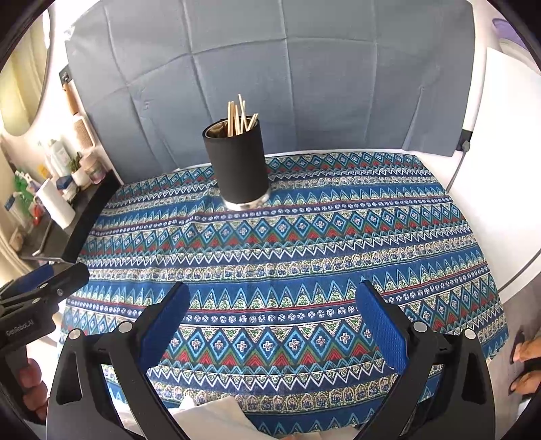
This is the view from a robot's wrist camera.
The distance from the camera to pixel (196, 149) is 52.6 centimeters.
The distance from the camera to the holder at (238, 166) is 36.3 centimeters.
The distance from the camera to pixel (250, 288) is 32.0 centimeters.
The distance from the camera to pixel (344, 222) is 38.6 centimeters.
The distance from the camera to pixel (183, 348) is 25.9 centimeters.
